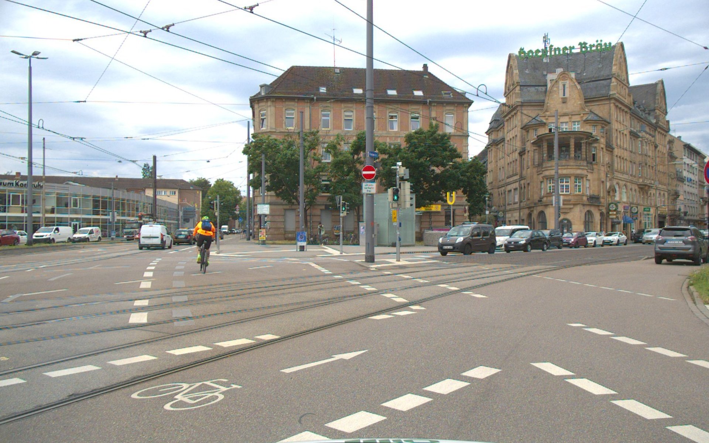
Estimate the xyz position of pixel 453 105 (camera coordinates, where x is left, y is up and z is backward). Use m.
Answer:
(-10.84, 12.46, -69.50)

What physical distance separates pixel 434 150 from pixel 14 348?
52808 mm

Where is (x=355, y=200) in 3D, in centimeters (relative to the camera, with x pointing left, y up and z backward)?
(52, 169, -5959)

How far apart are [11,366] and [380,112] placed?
63.9 m

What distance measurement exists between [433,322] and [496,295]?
13.0 feet

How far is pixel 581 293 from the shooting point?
13.6 metres

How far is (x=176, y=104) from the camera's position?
22.4 m

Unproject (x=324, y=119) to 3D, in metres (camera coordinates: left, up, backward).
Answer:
(4.06, 10.69, -67.71)

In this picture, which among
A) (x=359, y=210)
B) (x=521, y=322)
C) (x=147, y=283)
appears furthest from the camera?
(x=359, y=210)

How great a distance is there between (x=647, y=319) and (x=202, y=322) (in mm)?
7249

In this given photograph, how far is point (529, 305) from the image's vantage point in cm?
1135

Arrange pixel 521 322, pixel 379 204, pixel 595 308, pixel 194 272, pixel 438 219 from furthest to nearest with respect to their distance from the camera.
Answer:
pixel 438 219, pixel 379 204, pixel 194 272, pixel 595 308, pixel 521 322

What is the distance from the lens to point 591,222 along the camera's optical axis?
7392 cm

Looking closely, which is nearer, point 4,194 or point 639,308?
point 639,308

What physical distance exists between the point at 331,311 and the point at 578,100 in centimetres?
7265

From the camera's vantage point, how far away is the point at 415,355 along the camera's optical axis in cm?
687

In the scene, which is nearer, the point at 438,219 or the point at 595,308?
the point at 595,308

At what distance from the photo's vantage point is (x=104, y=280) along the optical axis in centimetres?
1628

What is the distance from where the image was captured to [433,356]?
272 inches

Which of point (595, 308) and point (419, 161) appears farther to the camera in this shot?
point (419, 161)

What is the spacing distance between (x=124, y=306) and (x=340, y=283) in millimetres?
5963

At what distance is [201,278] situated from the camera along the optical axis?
1702cm

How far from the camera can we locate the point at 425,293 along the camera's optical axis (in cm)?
1296
